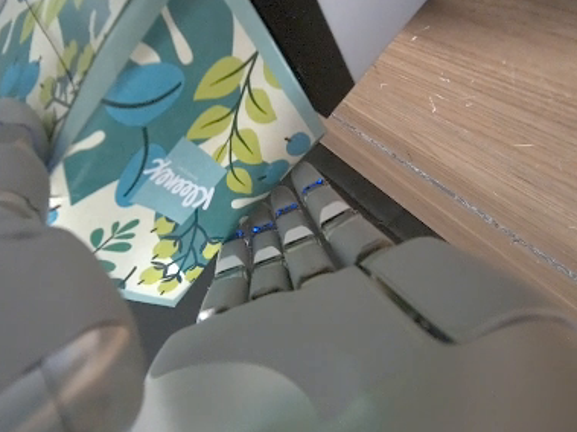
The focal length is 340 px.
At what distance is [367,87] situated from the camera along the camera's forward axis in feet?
1.165

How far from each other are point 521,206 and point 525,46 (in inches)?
7.01

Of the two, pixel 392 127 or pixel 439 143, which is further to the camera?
pixel 392 127

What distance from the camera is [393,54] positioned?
10.56 inches

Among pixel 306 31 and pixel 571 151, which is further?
pixel 571 151

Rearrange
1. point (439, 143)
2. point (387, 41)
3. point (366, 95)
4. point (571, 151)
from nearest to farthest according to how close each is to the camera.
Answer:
1. point (387, 41)
2. point (571, 151)
3. point (439, 143)
4. point (366, 95)

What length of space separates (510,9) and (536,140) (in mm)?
91

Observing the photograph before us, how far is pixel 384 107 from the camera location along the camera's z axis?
1.194 ft

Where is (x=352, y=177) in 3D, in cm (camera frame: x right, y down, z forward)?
(13.9, -8.0, 79.1)

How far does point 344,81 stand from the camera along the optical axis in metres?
0.174

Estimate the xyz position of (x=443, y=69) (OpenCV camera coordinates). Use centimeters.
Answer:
(10.0, -8.8, 23.6)

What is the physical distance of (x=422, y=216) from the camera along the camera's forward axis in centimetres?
65.4

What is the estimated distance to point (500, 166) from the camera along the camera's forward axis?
0.287m

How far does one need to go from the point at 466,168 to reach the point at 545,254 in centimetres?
11.9

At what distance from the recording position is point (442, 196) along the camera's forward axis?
0.463m

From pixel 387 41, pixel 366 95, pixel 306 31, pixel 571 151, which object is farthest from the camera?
pixel 366 95

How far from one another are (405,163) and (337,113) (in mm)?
121

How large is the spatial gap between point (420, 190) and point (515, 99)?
0.315 metres

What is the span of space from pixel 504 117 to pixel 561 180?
0.055 meters

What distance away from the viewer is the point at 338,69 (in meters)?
0.167

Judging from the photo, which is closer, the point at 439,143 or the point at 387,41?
the point at 387,41

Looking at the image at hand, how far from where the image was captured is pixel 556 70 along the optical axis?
0.565 ft

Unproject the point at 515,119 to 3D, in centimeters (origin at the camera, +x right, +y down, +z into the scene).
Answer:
(13.6, -5.4, 22.4)
